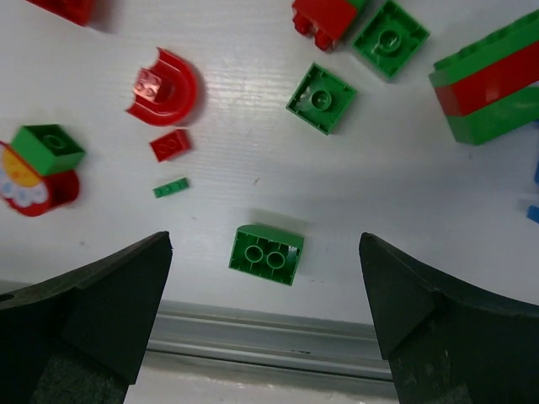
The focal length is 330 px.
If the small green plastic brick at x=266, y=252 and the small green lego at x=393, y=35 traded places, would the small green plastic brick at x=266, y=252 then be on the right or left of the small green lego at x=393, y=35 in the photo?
right
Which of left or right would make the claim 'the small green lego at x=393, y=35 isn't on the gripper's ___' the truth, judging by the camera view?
left
